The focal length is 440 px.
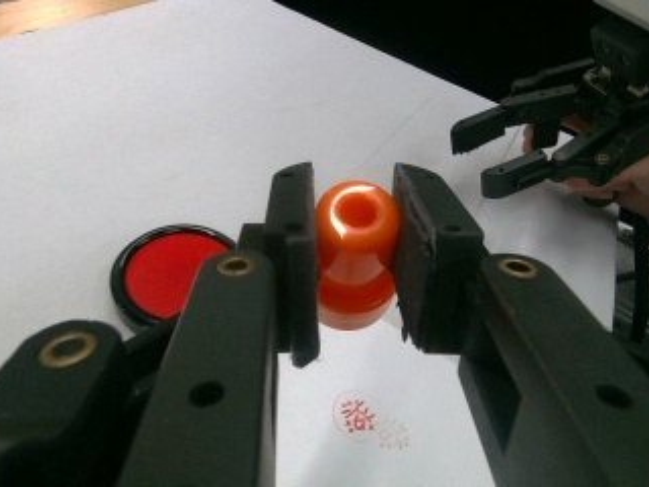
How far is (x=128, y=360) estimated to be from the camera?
6.9cm

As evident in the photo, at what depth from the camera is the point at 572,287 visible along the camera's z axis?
29.9cm

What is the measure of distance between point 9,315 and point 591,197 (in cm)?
38.7

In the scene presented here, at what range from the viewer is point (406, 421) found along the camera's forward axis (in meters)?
0.206

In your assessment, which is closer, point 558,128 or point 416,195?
point 416,195

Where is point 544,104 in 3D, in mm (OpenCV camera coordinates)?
(152, -96, 303)

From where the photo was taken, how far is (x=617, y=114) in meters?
0.272

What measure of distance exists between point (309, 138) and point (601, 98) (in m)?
0.202

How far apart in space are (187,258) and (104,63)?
0.748 feet

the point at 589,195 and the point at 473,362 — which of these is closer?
the point at 473,362

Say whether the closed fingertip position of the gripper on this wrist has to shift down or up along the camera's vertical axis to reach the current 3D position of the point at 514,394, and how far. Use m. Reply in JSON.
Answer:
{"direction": "down", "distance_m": 0.030}

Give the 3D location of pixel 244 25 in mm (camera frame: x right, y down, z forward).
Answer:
(-86, -233, 469)

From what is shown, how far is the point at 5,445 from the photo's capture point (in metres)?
0.039

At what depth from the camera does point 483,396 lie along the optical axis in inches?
2.96

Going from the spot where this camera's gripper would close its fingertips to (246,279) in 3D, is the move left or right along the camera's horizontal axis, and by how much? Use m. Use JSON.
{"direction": "left", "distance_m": 0.017}

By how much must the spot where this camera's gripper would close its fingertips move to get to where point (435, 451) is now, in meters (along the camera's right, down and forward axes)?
(0.046, 0.099, 0.091)

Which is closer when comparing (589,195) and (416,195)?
(416,195)

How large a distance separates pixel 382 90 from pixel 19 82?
1.000 feet

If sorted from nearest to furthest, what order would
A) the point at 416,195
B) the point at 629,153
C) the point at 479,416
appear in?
the point at 479,416
the point at 416,195
the point at 629,153

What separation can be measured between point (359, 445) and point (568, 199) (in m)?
0.295

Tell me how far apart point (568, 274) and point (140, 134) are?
31.4cm

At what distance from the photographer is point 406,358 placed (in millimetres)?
229

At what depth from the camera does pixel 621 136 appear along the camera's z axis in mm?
259

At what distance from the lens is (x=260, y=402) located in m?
0.050

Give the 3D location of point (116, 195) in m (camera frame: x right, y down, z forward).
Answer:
(-0.124, -0.028, 0.262)

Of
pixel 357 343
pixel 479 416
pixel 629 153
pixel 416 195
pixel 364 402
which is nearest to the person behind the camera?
pixel 479 416

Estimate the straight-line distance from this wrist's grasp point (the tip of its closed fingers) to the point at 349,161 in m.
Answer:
0.240
